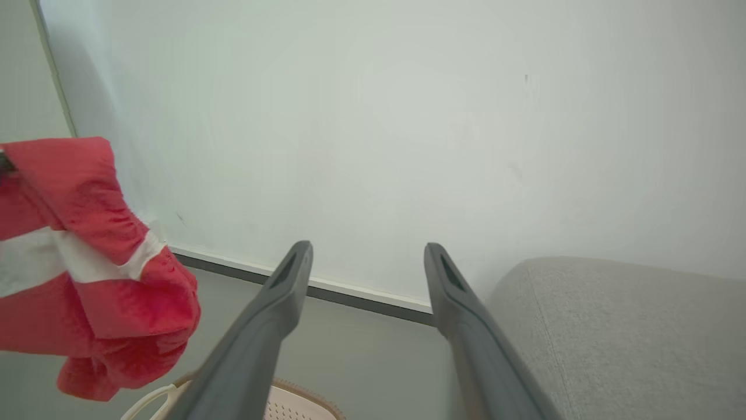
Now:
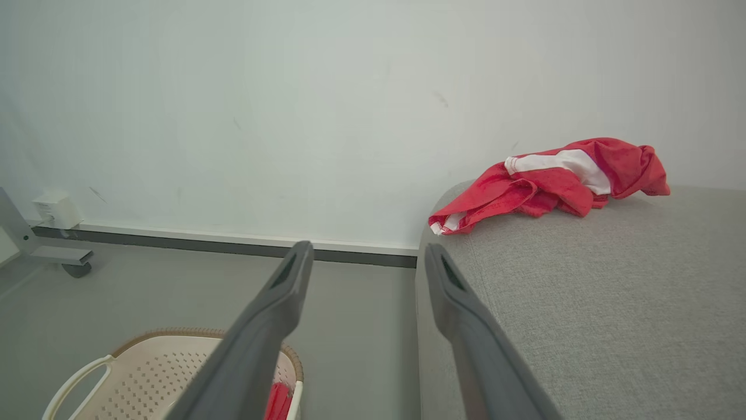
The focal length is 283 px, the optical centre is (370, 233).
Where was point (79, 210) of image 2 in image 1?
[165, 233]
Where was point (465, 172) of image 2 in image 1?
[538, 244]
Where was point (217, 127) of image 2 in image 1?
[299, 177]
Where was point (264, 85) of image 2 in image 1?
[347, 145]
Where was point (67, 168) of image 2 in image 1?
[164, 195]
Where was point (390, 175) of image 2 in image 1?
[456, 238]
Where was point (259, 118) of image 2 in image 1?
[337, 173]
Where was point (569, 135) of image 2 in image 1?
[658, 218]
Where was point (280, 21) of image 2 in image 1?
[371, 92]
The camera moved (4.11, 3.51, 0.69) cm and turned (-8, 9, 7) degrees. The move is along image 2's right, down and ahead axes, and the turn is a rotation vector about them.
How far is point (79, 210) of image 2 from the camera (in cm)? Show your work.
In image 1: (165, 233)
Lens distortion: too large to triangulate
Estimated depth: about 79.9 cm
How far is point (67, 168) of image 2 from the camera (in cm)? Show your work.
In image 1: (164, 195)
Lens distortion: too large to triangulate
Estimated depth: about 71.9 cm
